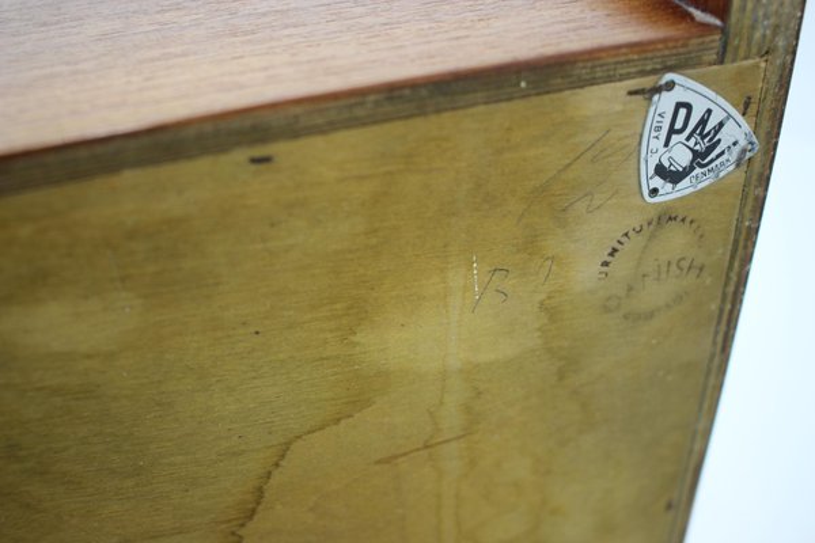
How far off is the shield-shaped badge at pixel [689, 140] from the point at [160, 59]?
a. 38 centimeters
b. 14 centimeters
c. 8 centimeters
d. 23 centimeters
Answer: b.
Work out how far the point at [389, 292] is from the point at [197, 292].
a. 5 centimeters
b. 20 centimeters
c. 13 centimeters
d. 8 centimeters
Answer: a.
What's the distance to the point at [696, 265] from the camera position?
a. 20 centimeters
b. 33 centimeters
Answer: b.
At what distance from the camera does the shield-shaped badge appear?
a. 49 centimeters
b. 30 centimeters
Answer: b.
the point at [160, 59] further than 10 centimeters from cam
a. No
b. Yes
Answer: b.
